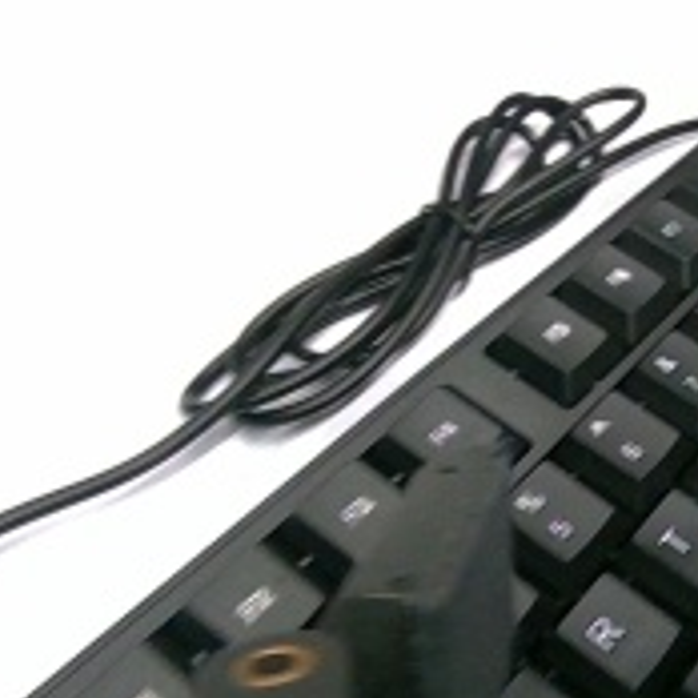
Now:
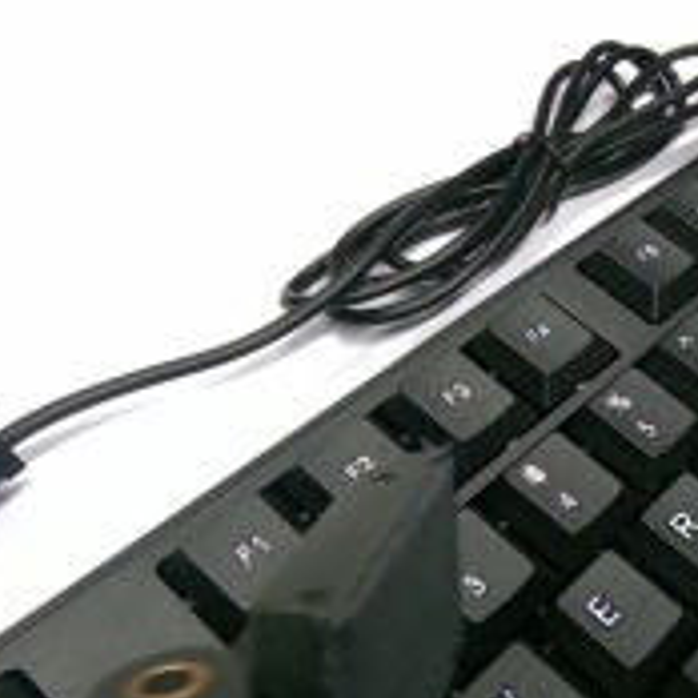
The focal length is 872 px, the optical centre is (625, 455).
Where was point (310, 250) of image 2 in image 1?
[212, 345]
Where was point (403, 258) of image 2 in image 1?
[307, 350]
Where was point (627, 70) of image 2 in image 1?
[539, 121]
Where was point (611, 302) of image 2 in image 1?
[523, 388]
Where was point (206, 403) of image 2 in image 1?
[104, 525]
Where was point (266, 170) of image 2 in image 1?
[163, 260]
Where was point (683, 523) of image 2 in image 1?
[603, 631]
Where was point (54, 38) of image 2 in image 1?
out of view
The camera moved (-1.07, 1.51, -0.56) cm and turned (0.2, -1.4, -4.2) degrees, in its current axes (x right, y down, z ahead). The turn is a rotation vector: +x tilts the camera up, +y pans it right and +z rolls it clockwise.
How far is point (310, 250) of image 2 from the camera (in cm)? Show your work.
Match in image 1: (212, 345)
Lens distortion: small
Without the rotation = (212, 345) rotated by (-0.2, 1.4, 4.2) degrees = (247, 320)
Parallax in y = 320 - 250 = 70 px
Pixels from centre = 320 - 455 = -135 px
Depth = (focal length * move down - pixels from centre * move ahead) / parallax = (872 * 1.51 - (-135) * (-0.56)) / 70 = (1316.72 - 75.6) / 70 = 1241.12 / 70 = 17.7 cm
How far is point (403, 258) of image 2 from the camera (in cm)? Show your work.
Match in image 1: (307, 350)
Lens distortion: small
Without the rotation = (307, 350) rotated by (-0.2, 1.4, 4.2) degrees = (339, 332)
Parallax in y = 332 - 258 = 74 px
Pixels from centre = 332 - 455 = -123 px
Depth = (focal length * move down - pixels from centre * move ahead) / parallax = (872 * 1.51 - (-123) * (-0.56)) / 74 = (1316.72 - 68.88) / 74 = 1247.84 / 74 = 16.9 cm
